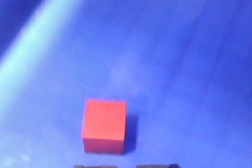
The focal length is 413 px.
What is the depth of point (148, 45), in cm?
44.4
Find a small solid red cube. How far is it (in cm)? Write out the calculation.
Pixel: (105, 126)
Edges: (103, 152), (106, 100)
Apparent size = √((106 − 103)² + (152 − 100)²) = 52 px
True size ≈ 4.5 cm
Depth = focal length × true size / apparent size = 413 × 4.5 / 52 = 35.7 cm
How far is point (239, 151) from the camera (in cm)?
37.1
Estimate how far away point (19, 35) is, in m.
0.444
